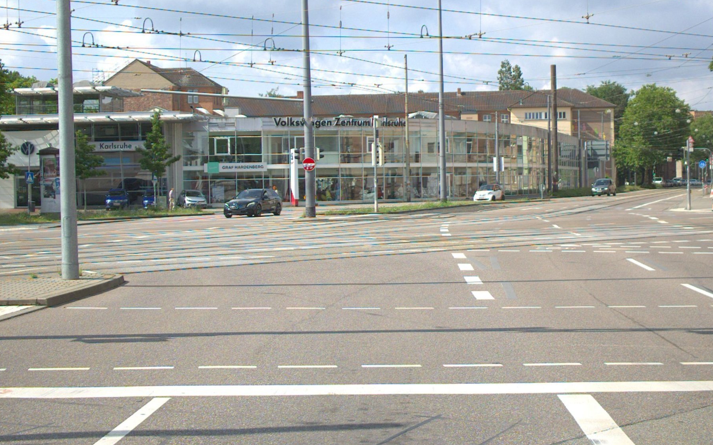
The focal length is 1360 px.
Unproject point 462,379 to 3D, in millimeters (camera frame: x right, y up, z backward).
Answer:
(857, -1270, -11062)

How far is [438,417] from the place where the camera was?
926 centimetres

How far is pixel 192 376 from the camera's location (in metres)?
11.1

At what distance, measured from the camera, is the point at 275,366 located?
461 inches

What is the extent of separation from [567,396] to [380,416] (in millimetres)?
1638

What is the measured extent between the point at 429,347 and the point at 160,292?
764cm

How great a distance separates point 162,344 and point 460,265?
1309 centimetres

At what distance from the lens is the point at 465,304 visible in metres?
18.4

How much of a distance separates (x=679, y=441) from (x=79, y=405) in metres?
4.15

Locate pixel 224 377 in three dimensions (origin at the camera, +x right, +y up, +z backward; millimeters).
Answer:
(-1068, -1248, -11048)

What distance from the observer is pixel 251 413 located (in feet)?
30.7

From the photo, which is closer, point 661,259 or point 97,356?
point 97,356

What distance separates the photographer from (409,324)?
15637mm

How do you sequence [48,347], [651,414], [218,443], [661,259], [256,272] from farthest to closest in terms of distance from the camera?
[661,259] → [256,272] → [48,347] → [651,414] → [218,443]

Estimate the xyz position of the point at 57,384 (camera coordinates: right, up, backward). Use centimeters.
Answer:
(-233, -126, -1064)

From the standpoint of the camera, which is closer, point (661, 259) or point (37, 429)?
point (37, 429)

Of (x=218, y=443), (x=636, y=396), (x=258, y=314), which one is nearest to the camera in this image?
(x=218, y=443)

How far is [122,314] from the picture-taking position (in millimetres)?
16724

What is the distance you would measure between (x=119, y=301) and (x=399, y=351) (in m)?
6.55

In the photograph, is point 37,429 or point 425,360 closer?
point 37,429

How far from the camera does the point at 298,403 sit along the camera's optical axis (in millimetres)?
9696

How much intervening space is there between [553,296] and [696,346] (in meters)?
6.20

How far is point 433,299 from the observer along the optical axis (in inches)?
756
